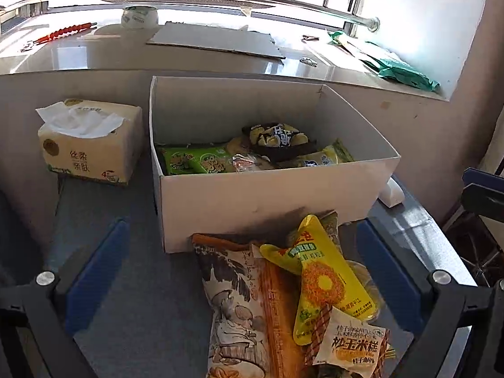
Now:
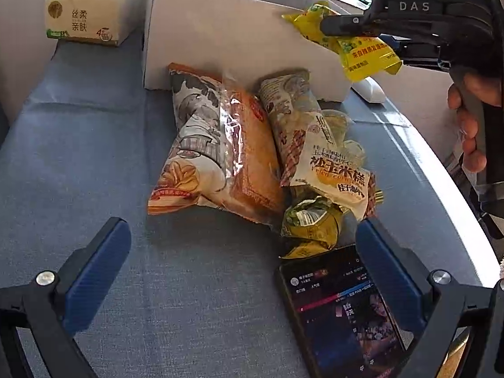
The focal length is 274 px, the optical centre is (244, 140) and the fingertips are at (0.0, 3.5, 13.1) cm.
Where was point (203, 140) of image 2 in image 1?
[242, 346]
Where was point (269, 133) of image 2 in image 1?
[297, 302]
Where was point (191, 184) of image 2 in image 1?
out of view
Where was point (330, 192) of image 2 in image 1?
[346, 365]
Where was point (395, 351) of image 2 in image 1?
out of view
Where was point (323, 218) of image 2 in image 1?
out of view
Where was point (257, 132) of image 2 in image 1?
[287, 313]
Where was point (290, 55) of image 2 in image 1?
[312, 195]
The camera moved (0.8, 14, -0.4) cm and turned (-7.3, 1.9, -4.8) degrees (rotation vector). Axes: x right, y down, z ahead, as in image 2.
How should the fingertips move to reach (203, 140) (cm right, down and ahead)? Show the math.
Same point in image 1: (242, 346)
Lens distortion: too large to triangulate
Depth by eye ~ 19.4 cm
Right of the camera = (x - centre x) * depth / focal length = (203 - 244) * 19.4 / 274 = -2.9 cm
Down from the camera = (y - centre y) * depth / focal length = (140 - 140) * 19.4 / 274 = 0.0 cm
Offset = (right, down, depth) - fingertips = (-2.9, 0.0, 19.4) - (0.0, 3.5, 13.1) = (-2.9, -3.5, 6.3) cm
Would closing now pinch that exact spot? no
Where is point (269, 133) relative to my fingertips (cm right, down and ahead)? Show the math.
Same point in image 1: (297, 302)
Lens distortion: too large to triangulate
Depth by eye ~ 26.4 cm
Right of the camera = (x - centre x) * depth / focal length = (269 - 244) * 26.4 / 274 = 2.4 cm
Down from the camera = (y - centre y) * depth / focal length = (133 - 140) * 26.4 / 274 = -0.7 cm
Offset = (right, down, depth) - fingertips = (2.4, -0.7, 26.4) - (0.0, 3.5, 13.1) = (2.4, -4.2, 13.3) cm
Would closing now pinch that exact spot? no
